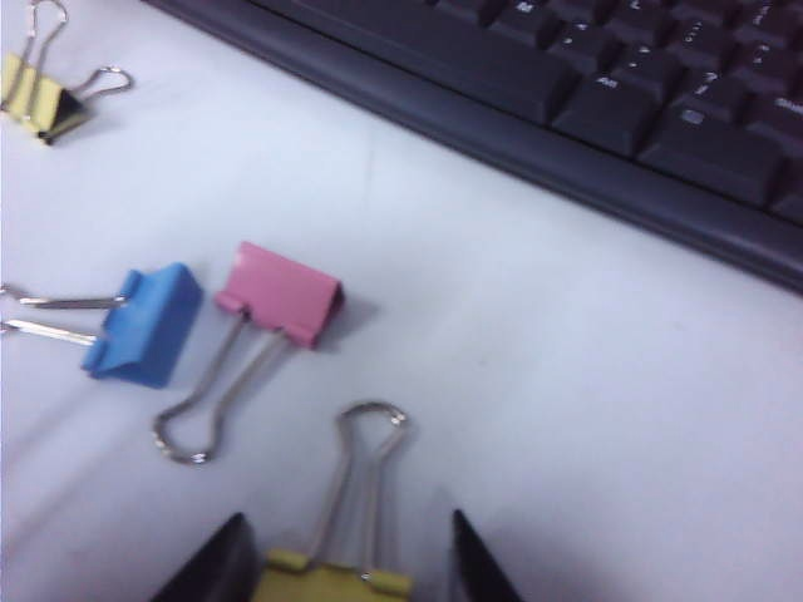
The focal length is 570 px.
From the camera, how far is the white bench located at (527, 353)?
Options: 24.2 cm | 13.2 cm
13.2 cm
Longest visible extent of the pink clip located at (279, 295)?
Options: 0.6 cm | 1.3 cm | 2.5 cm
2.5 cm
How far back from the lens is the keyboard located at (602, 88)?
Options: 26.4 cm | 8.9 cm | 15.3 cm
15.3 cm
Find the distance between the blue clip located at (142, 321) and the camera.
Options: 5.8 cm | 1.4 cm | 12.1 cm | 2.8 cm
12.1 cm
